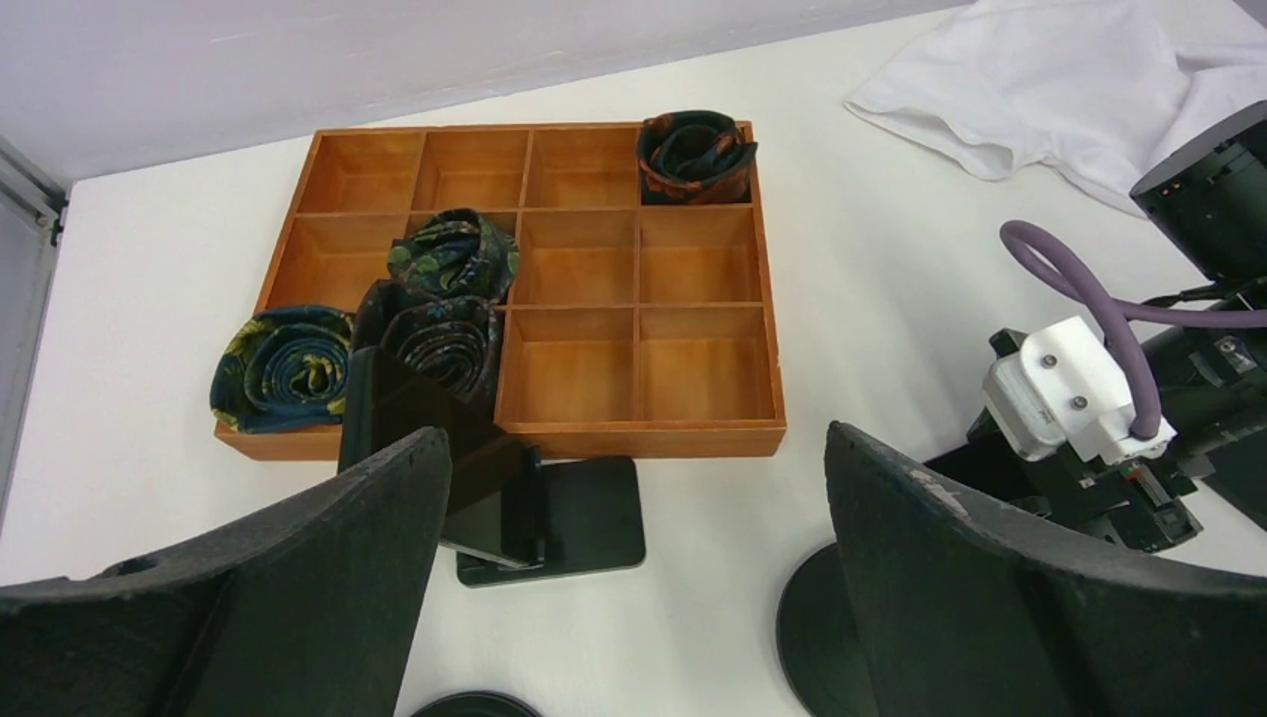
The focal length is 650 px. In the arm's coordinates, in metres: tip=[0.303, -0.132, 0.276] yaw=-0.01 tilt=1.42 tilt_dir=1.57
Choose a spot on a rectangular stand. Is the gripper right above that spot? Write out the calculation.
Rectangular stand: at (584, 516)
Spot straight below the gripper: (651, 621)
Offset right in the image ≈ -0.041 m
Offset up in the image ≈ 0.062 m
Image right, in the arm's axes = (cos(yaw), sin(yaw)) = (cos(-0.01), sin(-0.01)) = (1.000, -0.010)
Image up, in the arm's axes = (-sin(yaw), cos(yaw)) = (0.010, 1.000)
Move = offset right × image right + offset up × image up = -0.041 × (1.000, -0.010) + 0.062 × (0.010, 1.000) = (-0.040, 0.062) m
Goal = tip + move = (0.303, -0.132) + (-0.040, 0.062) = (0.263, -0.070) m
Length of the move = √((-0.040)² + 0.062²) = 0.074 m
Lined up (within 0.02 m)? 0.074 ≥ 0.02, so no
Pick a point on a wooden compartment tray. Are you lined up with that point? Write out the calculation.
Wooden compartment tray: at (643, 321)
Spot straight below the gripper: (651, 621)
Offset right in the image ≈ -0.004 m
Offset up in the image ≈ 0.186 m
Image right, in the arm's axes = (cos(yaw), sin(yaw)) = (cos(-0.01), sin(-0.01)) = (1.000, -0.010)
Image up, in the arm's axes = (-sin(yaw), cos(yaw)) = (0.010, 1.000)
Move = offset right × image right + offset up × image up = -0.004 × (1.000, -0.010) + 0.186 × (0.010, 1.000) = (-0.002, 0.186) m
Goal = tip + move = (0.303, -0.132) + (-0.002, 0.186) = (0.301, 0.054) m
Length of the move = √((-0.002)² + 0.186²) = 0.186 m
Lined up (within 0.02 m)? 0.186 ≥ 0.02, so no
